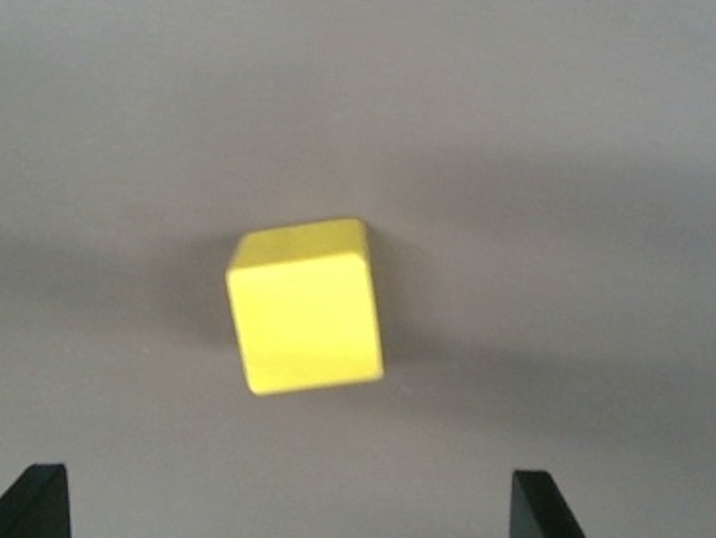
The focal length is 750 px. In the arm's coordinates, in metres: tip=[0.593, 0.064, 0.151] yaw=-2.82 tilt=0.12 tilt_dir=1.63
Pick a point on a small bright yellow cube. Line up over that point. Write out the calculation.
Small bright yellow cube: pixel (299, 278)
Going straight down, the gripper lands at: (322, 312)
Error right in the image: about -0.007 m
Error up in the image: about 0.013 m
Image right, in the arm's axes = (cos(yaw), sin(yaw)) = (cos(-2.82), sin(-2.82)) = (-0.949, -0.316)
Image up, in the arm's axes = (-sin(yaw), cos(yaw)) = (0.316, -0.949)
Move = error right * image right + error up * image up = -0.007 * (-0.949, -0.316) + 0.013 * (0.316, -0.949) = (0.011, -0.010) m
Goal = tip + move = (0.593, 0.064) + (0.011, -0.010) = (0.604, 0.054) m
Distance to move = sqrt(0.011^2 + (-0.010)^2) = 0.015 m
Already lined up (within 0.02 m)? 0.015 < 0.02, so yes
